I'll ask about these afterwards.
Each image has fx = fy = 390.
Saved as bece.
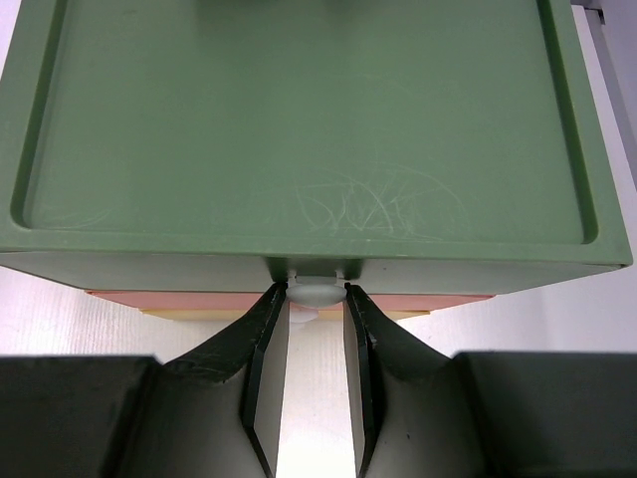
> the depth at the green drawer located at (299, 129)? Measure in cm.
~12 cm
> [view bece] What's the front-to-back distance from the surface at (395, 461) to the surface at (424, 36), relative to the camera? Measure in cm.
~7 cm
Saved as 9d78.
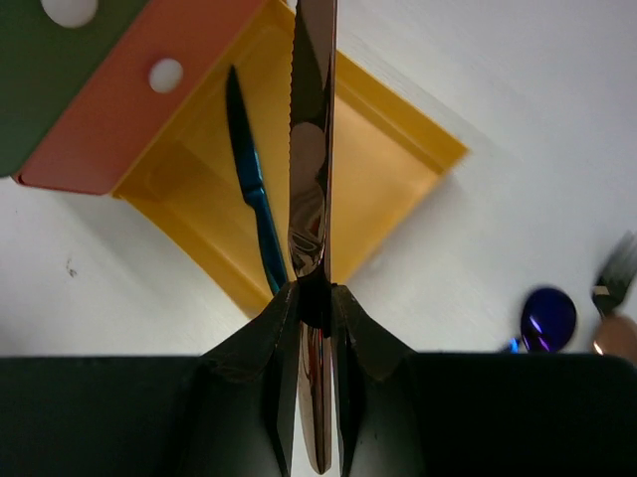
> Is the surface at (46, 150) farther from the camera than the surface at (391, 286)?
no
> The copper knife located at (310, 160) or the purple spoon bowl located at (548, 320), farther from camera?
the purple spoon bowl
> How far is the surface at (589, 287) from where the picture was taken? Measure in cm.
~30 cm
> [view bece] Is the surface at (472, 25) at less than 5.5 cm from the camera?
no
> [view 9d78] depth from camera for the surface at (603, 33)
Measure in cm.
~30 cm
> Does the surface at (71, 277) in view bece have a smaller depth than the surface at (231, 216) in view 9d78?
yes
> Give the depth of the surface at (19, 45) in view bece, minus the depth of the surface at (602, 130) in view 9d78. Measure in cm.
-18 cm
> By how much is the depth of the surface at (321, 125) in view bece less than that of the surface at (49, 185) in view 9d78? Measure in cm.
11 cm
